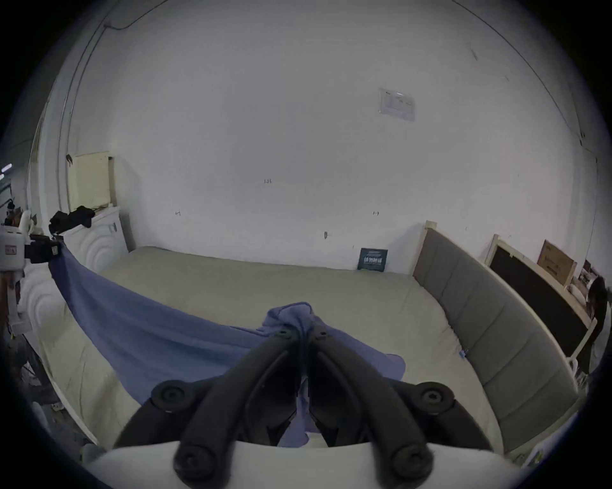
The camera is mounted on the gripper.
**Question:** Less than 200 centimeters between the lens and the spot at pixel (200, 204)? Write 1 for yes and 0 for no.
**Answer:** 1

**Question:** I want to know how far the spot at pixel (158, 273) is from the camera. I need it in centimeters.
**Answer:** 83 centimeters

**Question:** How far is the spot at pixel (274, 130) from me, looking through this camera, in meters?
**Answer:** 0.83 meters

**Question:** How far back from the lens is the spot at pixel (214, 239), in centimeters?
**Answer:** 108 centimeters

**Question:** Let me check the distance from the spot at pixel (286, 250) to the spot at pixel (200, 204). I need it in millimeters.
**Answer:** 615 millimeters

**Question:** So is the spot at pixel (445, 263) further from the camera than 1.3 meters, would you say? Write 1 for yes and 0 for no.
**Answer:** 0

